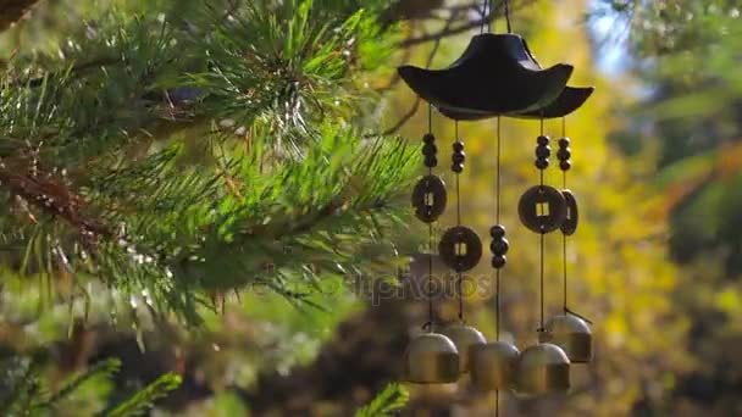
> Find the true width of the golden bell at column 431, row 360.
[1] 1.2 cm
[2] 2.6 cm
[2]
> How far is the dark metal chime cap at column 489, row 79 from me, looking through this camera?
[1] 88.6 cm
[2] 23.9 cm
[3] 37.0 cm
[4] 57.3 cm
[1]
